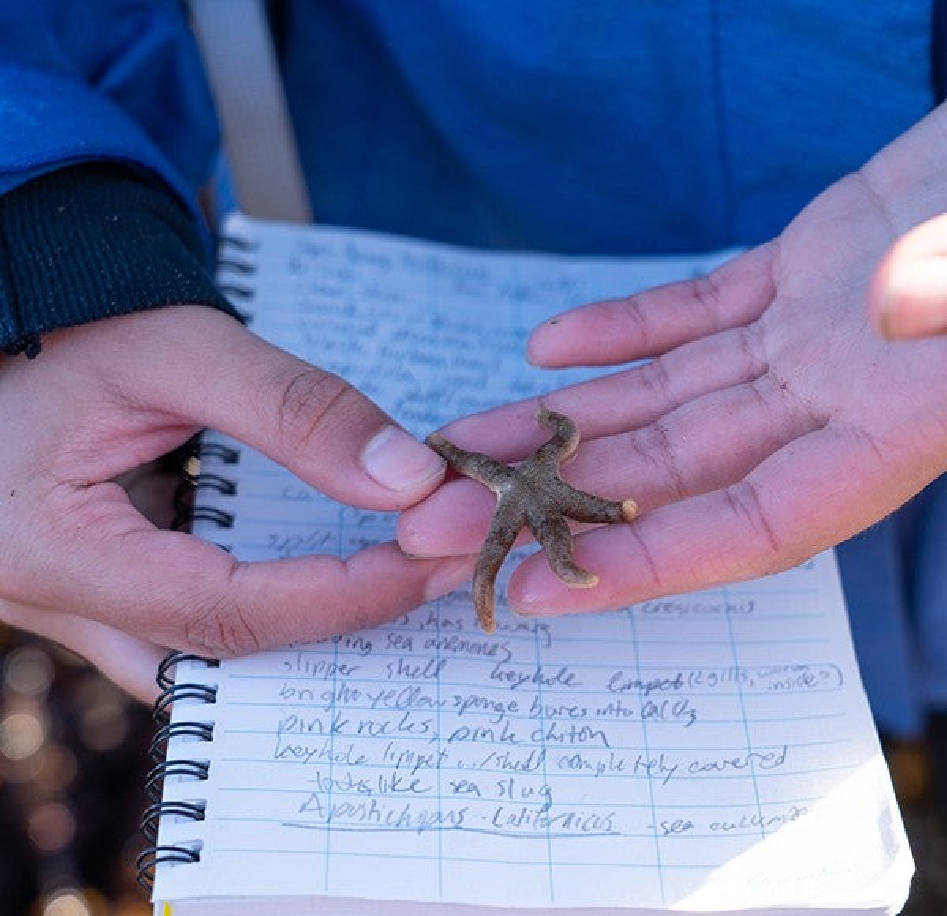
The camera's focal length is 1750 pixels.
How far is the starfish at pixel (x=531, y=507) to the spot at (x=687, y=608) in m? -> 0.056
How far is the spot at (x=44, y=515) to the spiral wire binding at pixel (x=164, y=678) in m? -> 0.042
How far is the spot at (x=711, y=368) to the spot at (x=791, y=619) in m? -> 0.058
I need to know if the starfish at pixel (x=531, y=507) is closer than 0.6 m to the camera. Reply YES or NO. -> YES.
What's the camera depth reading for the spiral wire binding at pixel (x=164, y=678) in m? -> 0.362
